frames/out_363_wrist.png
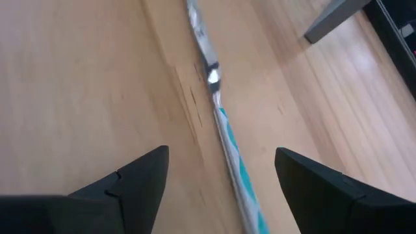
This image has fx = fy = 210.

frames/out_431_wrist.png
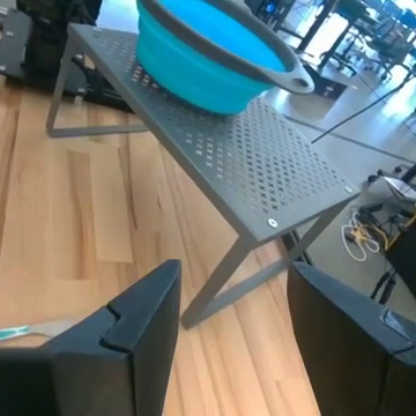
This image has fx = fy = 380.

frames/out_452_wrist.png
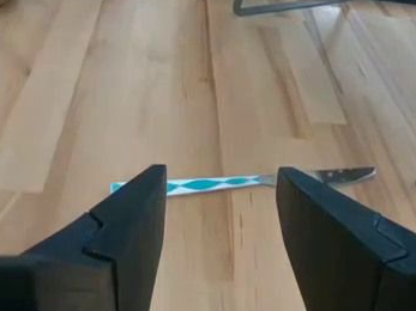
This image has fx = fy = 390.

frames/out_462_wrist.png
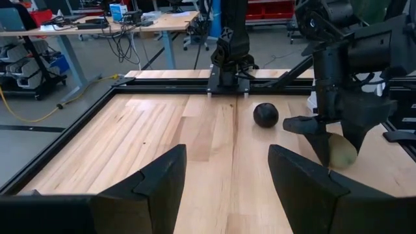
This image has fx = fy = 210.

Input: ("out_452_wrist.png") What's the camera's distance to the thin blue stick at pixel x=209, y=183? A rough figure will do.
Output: The distance between the lens and the thin blue stick at pixel x=209, y=183 is 30 cm.
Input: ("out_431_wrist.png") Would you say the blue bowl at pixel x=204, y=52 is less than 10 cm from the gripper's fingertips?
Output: no
